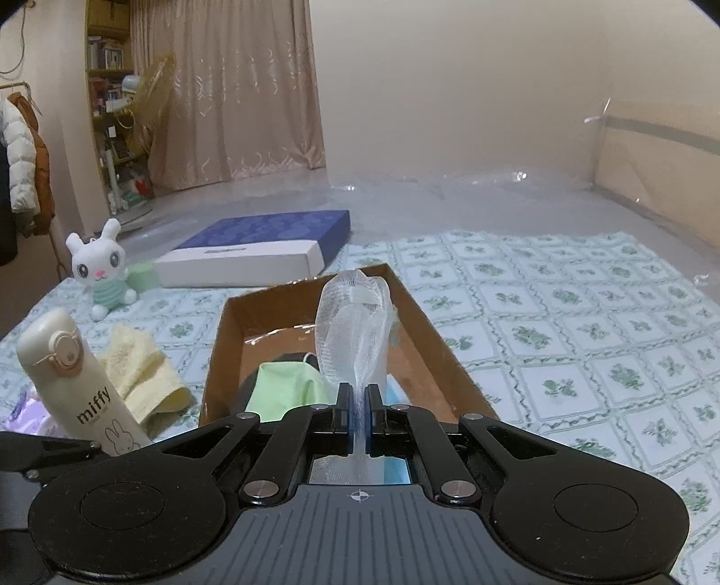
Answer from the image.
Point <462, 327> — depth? 15.4 in
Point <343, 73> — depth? 41.0 in
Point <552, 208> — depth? 32.1 in
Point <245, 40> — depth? 58.3 in
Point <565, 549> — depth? 1.4 in
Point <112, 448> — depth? 8.0 in
